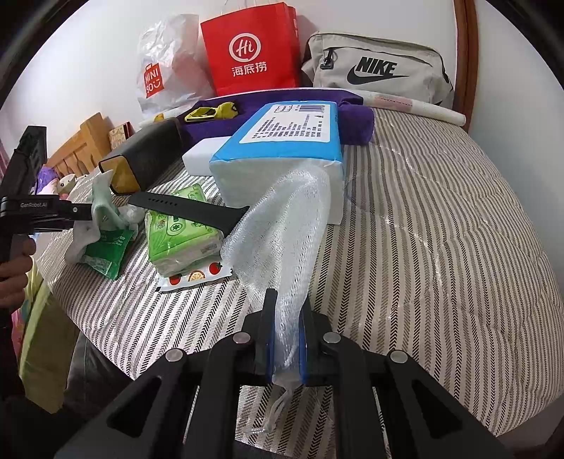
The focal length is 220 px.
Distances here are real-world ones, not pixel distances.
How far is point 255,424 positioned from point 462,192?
0.278m

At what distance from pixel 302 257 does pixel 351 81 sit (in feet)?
1.535

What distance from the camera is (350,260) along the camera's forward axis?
14.2 cm

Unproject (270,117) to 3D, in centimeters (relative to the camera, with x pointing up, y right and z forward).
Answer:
(11.5, -1.6, 18.0)

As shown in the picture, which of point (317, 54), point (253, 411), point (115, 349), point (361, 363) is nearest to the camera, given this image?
point (361, 363)

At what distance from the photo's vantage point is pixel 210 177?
0.761ft

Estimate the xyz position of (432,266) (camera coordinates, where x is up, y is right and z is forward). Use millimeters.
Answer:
(-19, 104, 129)

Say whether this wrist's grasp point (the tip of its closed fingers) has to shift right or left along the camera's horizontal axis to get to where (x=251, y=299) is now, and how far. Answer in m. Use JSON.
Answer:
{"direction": "left", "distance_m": 0.023}

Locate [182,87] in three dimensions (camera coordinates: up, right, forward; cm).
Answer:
(41.6, -28.3, 43.4)

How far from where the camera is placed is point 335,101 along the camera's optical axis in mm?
350

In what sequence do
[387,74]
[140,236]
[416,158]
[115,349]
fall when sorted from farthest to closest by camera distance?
[387,74]
[416,158]
[140,236]
[115,349]

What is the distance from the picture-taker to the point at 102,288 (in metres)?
0.144

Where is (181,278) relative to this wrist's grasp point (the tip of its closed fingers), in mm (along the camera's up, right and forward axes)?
(9, -78, 14)

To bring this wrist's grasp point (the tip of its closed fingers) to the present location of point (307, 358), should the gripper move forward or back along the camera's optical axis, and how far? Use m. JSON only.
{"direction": "back", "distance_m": 0.057}

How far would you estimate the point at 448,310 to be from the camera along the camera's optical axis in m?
0.107

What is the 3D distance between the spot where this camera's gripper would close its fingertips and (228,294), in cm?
3.9

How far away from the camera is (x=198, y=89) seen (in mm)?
464

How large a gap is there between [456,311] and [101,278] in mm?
295

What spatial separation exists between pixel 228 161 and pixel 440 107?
0.489 m

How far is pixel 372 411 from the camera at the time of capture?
0.043 metres

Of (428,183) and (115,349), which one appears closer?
(115,349)

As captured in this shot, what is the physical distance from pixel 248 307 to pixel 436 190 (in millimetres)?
211

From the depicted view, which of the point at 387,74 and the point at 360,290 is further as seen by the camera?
the point at 387,74

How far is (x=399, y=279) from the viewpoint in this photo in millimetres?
127

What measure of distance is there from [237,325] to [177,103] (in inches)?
24.19

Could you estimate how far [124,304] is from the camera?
13.2 centimetres

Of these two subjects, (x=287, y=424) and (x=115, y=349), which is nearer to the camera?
(x=287, y=424)
